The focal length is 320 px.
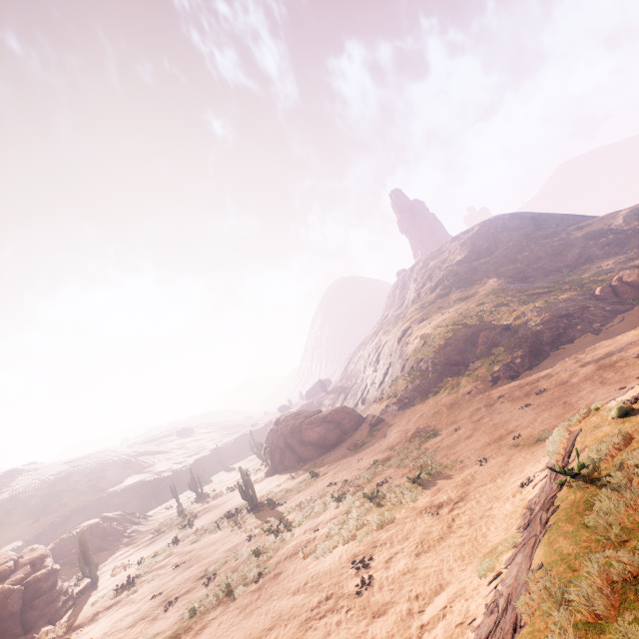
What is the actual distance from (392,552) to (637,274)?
33.2 meters

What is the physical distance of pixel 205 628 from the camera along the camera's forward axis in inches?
420

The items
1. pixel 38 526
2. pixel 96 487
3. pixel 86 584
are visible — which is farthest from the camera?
pixel 96 487

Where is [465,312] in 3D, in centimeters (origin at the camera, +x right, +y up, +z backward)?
(1717, 88, -3750)

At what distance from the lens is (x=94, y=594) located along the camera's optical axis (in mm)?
20141

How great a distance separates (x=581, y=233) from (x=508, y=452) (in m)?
52.1

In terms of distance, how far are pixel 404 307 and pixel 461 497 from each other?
201 feet

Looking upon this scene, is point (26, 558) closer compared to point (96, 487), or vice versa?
point (26, 558)

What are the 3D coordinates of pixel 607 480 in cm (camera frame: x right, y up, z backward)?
(414, -232, -459)

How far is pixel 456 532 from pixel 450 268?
58.2m

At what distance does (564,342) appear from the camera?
25266mm

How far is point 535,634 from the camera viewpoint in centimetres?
296

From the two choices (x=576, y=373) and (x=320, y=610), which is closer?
(x=320, y=610)

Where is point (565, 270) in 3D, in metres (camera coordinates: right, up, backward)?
(33.48, 6.72, -43.47)

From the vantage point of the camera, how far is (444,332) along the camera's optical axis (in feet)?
112

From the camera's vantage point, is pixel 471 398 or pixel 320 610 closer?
pixel 320 610

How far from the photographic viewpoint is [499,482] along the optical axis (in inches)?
433

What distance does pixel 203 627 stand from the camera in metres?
10.8

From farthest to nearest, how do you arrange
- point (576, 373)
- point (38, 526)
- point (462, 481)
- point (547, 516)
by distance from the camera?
point (38, 526)
point (576, 373)
point (462, 481)
point (547, 516)

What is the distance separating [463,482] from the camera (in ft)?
40.2

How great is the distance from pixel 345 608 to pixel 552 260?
5337cm

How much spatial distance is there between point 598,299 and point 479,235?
43.0 metres

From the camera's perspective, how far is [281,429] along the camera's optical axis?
33375 millimetres
